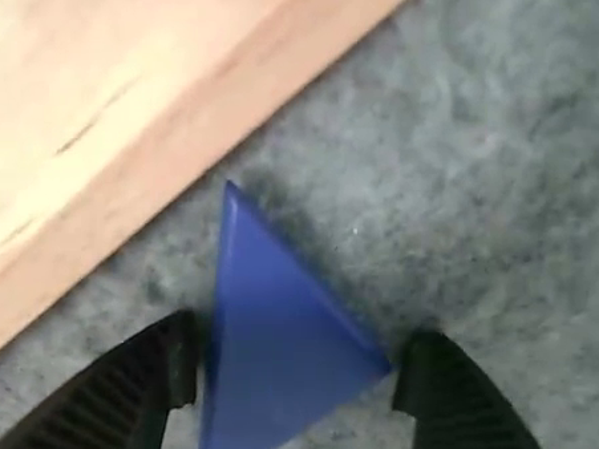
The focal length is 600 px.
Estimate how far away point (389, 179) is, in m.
0.104
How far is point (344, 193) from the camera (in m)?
0.105
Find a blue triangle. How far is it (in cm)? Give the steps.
Location: (271, 340)
Edge pixels: (210, 338), (384, 355)
Size in pixels = sqrt((384 - 210)^2 + (355 - 338)^2) = 175 px
Physical size ≈ 3.2 cm
Distance = focal length * physical size / size in pixels = 600 * 3.2 / 175 = 11.0 cm
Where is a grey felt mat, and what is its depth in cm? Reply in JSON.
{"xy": [522, 116], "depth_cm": 9.9}
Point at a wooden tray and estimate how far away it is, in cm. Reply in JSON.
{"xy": [205, 142], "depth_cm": 9.2}
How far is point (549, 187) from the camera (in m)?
0.105
